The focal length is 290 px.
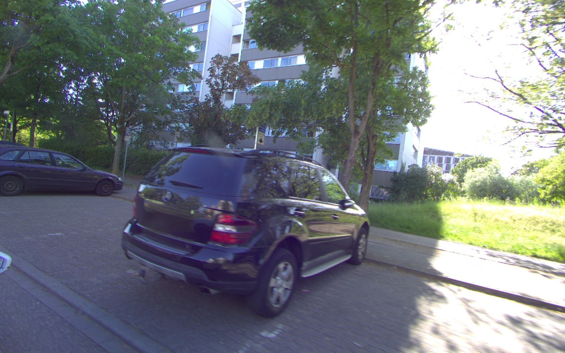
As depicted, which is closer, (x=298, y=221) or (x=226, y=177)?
(x=226, y=177)

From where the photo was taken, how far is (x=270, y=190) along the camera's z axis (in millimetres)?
3075

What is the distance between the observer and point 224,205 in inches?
103

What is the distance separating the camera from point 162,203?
2.97m

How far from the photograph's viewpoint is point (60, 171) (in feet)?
30.0

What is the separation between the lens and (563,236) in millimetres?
11396

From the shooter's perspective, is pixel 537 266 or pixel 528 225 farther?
pixel 528 225

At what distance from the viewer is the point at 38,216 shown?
6.38 meters

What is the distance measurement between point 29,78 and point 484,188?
57.0m

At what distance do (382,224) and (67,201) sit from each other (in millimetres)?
10798

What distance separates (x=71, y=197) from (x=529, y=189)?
190ft

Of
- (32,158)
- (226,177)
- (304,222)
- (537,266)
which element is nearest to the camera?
(226,177)

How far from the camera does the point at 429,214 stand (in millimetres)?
14174

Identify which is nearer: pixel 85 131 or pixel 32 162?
pixel 32 162

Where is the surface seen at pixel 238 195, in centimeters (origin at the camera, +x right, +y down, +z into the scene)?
(-41, 10, 261)

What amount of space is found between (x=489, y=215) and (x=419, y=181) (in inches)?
651

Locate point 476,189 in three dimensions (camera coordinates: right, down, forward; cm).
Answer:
(3131, 83, 4721)

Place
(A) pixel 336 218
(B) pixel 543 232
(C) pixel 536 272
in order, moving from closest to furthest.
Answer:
(A) pixel 336 218 < (C) pixel 536 272 < (B) pixel 543 232

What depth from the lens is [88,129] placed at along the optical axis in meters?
26.5

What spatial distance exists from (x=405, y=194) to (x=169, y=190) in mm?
29601

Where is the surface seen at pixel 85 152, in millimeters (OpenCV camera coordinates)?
(-16326, -2557, 23938)

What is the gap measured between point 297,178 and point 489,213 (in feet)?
46.8

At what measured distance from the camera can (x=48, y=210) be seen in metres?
7.18
